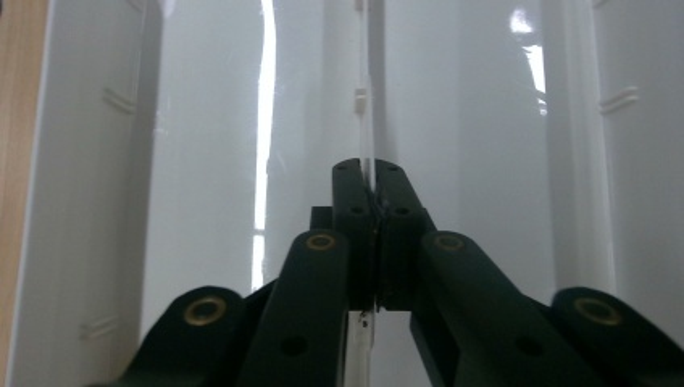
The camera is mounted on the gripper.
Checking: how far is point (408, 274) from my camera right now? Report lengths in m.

It's roughly 0.090 meters from the lens.

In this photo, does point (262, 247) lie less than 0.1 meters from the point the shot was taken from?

No

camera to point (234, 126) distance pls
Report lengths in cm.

Close to 19.6 centimeters.

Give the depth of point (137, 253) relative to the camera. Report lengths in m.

0.189 meters.

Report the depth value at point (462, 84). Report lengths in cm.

19.1 centimeters.

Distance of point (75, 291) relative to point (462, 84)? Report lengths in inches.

About 8.7 inches apart.

